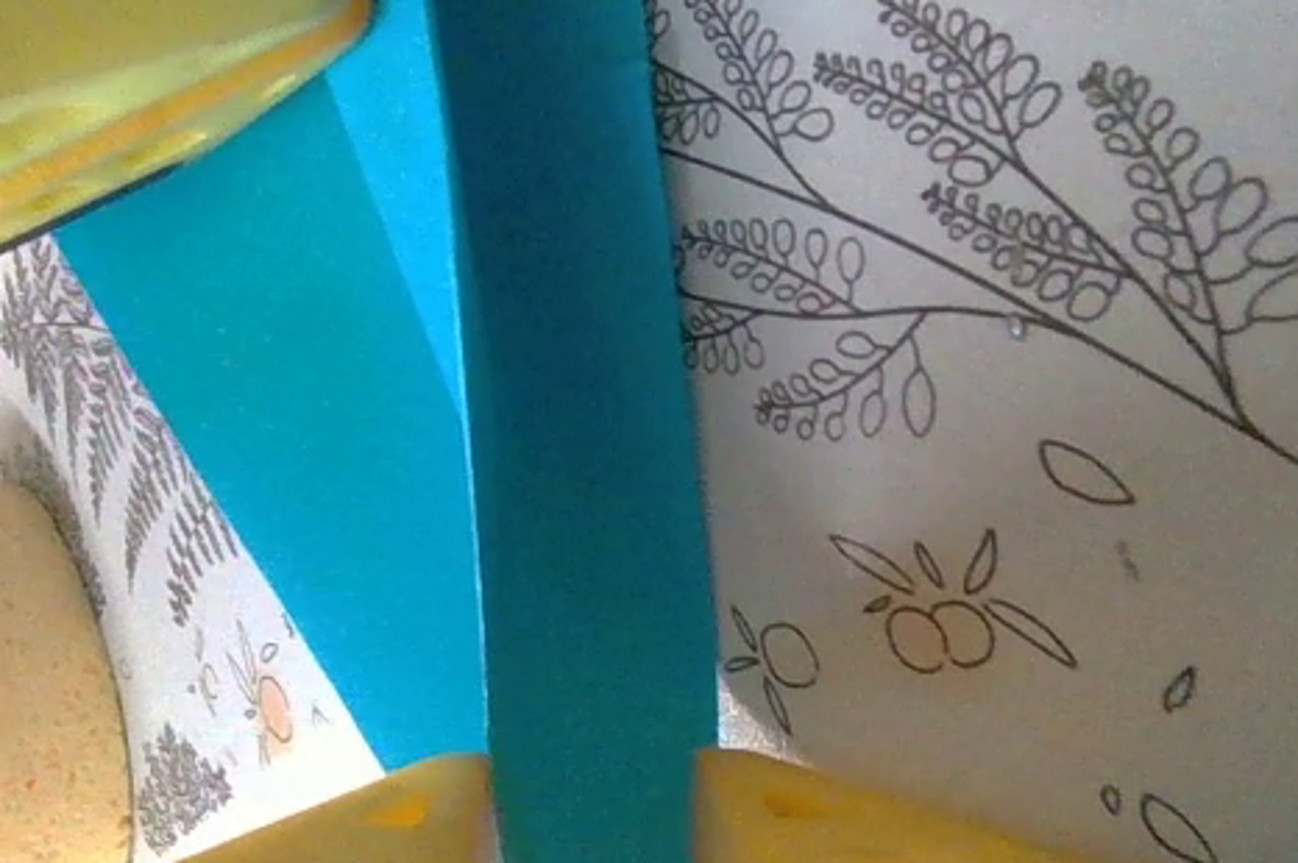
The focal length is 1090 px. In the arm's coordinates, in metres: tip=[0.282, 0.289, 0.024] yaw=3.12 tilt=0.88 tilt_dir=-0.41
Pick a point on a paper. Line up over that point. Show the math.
Paper: pixel (1059, 29)
Spot straight below the gripper: (595, 803)
Error right in the picture ~ 0.032 m
Error up in the picture ~ 0.061 m
Picture right, in the arm's axes = (cos(yaw), sin(yaw)) = (cos(3.12), sin(3.12)) = (-1.000, 0.022)
Picture up, in the arm's axes = (-sin(yaw), cos(yaw)) = (-0.022, -1.000)
Move = error right * picture right + error up * picture up = 0.032 * (-1.000, 0.022) + 0.061 * (-0.022, -1.000) = (-0.033, -0.060) m
Goal = tip + move = (0.282, 0.289) + (-0.033, -0.060) = (0.249, 0.229) m
Length of the move = sqrt((-0.033)**2 + (-0.060)**2) = 0.068 m
Lined up already (within 0.02 m)? 0.068 >= 0.02, so no
